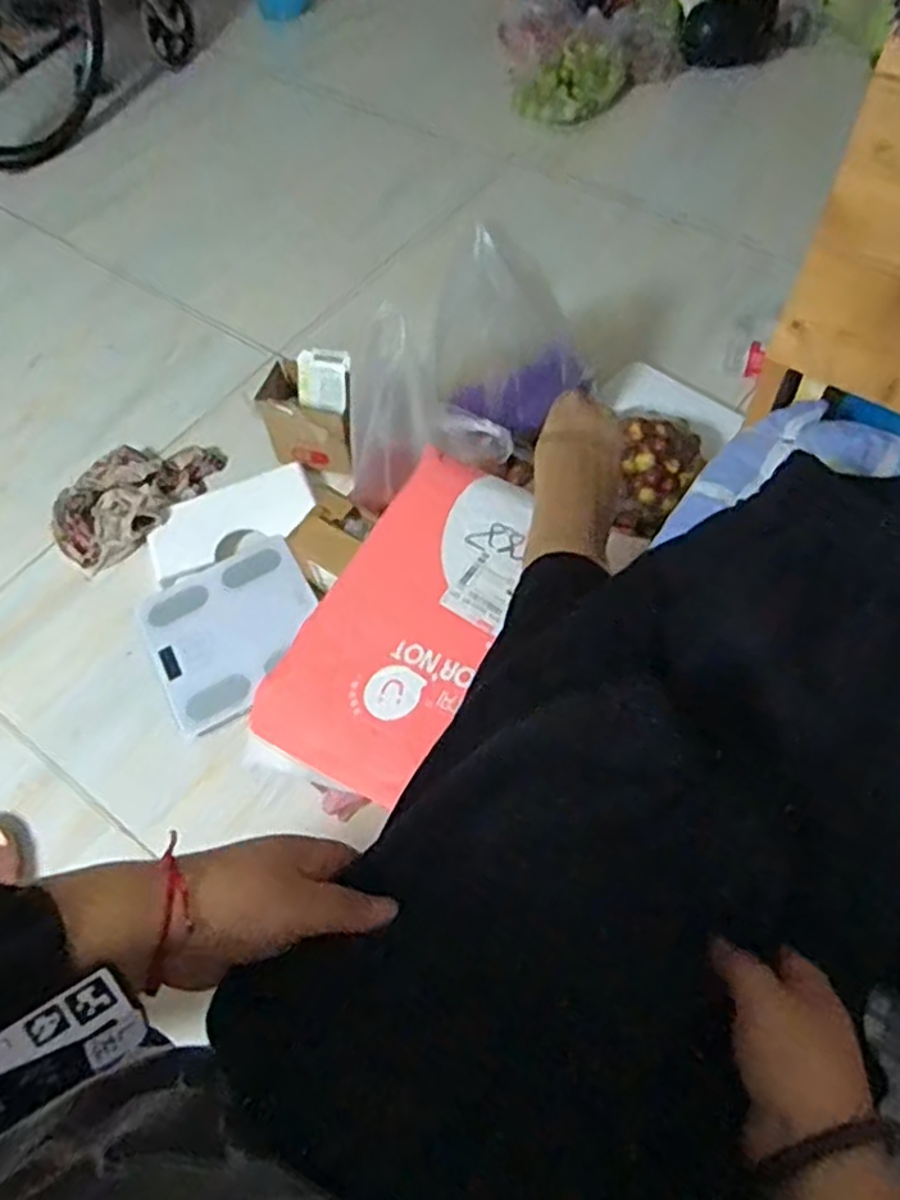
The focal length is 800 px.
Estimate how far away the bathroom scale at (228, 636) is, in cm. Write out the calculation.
Edge pixels: (158, 673), (315, 596)
Physical size ~ 26.3 cm
Size in the image = sqrt((315 - 158)**2 + (673 - 596)**2) = 175 px
Depth = focal length * physical size / size in the image = 800 * 26.3 / 175 = 120.2 cm
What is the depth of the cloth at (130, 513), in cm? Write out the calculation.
Edge pixels: (77, 567), (216, 447)
Physical size ~ 30.6 cm
Size in the image = sqrt((216 - 77)**2 + (567 - 447)**2) = 184 px
Depth = focal length * physical size / size in the image = 800 * 30.6 / 184 = 133.0 cm
